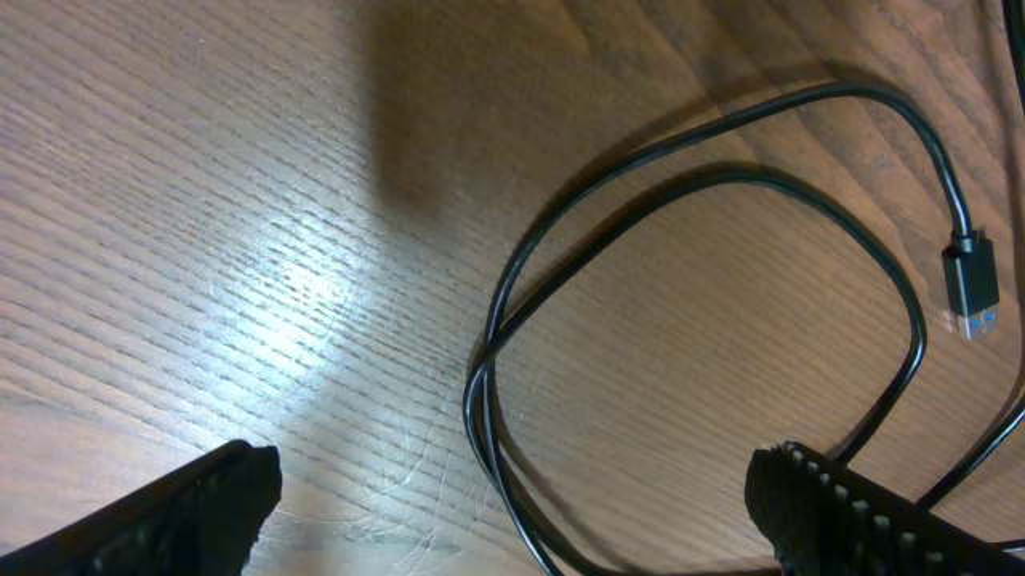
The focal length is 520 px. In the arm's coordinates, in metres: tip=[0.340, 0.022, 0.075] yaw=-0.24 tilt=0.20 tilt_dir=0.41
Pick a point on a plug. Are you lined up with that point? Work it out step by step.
Plug: pixel (969, 263)
Spot straight below the gripper: (473, 304)
Gap right in the image ≈ 0.183 m
Gap up in the image ≈ 0.011 m
Image right, in the arm's axes = (cos(yaw), sin(yaw)) = (cos(-0.24), sin(-0.24)) = (0.971, -0.238)
Image up, in the arm's axes = (-sin(yaw), cos(yaw)) = (0.238, 0.971)
Move = gap right × image right + gap up × image up = 0.183 × (0.971, -0.238) + 0.011 × (0.238, 0.971) = (0.180, -0.033) m
Target = tip + move = (0.340, 0.022) + (0.180, -0.033) = (0.520, -0.011) m
Distance to move = √(0.180² + (-0.033)²) = 0.183 m
Lined up (within 0.02 m)? 0.183 ≥ 0.02, so no
